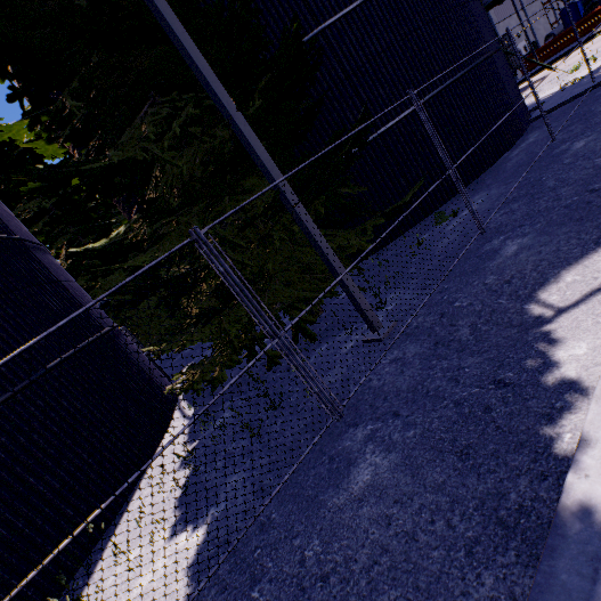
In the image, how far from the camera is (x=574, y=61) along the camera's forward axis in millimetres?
22383

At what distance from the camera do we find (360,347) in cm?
658

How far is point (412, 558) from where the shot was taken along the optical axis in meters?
2.95

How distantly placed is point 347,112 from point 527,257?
291 inches

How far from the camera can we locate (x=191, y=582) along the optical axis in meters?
4.12

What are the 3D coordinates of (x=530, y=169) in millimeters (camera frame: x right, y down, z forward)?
(5931, -3331, 9213)

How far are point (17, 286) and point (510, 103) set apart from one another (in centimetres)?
1591

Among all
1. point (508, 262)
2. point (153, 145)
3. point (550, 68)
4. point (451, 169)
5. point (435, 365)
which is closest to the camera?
point (435, 365)

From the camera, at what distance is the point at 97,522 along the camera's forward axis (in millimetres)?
6669

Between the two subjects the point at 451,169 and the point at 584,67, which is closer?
the point at 451,169

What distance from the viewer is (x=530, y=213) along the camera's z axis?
6897mm

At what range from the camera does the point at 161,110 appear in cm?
813

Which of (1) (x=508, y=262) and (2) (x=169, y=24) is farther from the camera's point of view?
(1) (x=508, y=262)

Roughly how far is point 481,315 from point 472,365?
1.19 m

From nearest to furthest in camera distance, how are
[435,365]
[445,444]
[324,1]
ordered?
[445,444] → [435,365] → [324,1]

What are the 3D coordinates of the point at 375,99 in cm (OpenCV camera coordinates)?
(225, -583, 1089)

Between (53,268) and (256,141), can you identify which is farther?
(53,268)

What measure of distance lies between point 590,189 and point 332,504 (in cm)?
689

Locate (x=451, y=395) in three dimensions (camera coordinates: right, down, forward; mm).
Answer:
(1803, 1136, 4193)

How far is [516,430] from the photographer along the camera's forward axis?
3.46 m

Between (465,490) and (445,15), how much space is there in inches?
542

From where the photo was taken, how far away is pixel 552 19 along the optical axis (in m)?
40.9

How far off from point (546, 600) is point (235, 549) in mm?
3303
